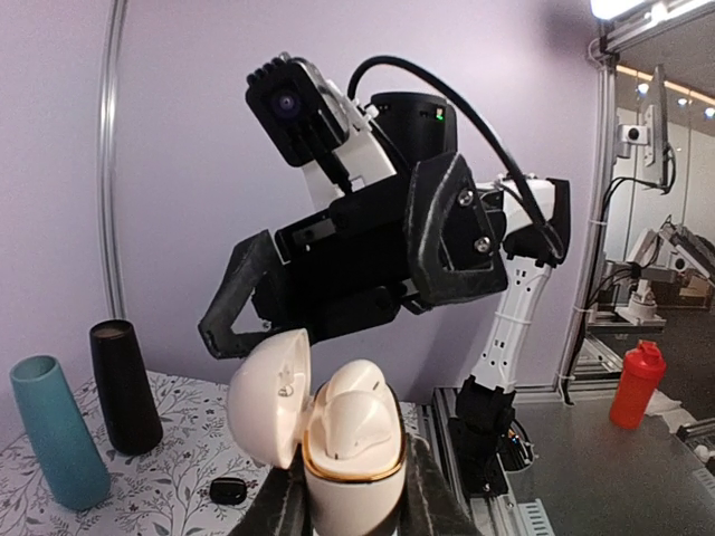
**Question:** What distance is there between pixel (434, 441) and the case at (352, 452)? Answer in cm. Tell me briefly.
**Answer:** Close to 62.3 centimetres.

**Question:** If I'm looking through this camera, how far away is pixel (59, 407)? Answer in cm. Tell me briefly.
**Answer:** Somewhere near 34.4 centimetres.

**Question:** How much distance lies between pixel (59, 407) and pixel (115, 264), point to point? Answer in cm. Answer in a sentence.
**Answer:** My estimate is 48.0 centimetres.

**Question:** What's the depth of the case at (352, 452) in this frame? Answer in cm. Answer in a sentence.
**Answer:** It's about 7.0 centimetres away.

**Question:** Which lies at the greater depth: pixel (326, 137) or pixel (574, 178)? Tell me briefly.
**Answer:** Looks like pixel (574, 178).

**Question:** Depth of pixel (186, 516) from the viewer? Answer in cm. Answer in a sentence.
**Answer:** I'd say 40.1 centimetres.

**Question:** Find the distance between pixel (647, 79) and the camera. Answer in cm. Tell me briefly.
**Answer:** 49.9 centimetres from the camera.

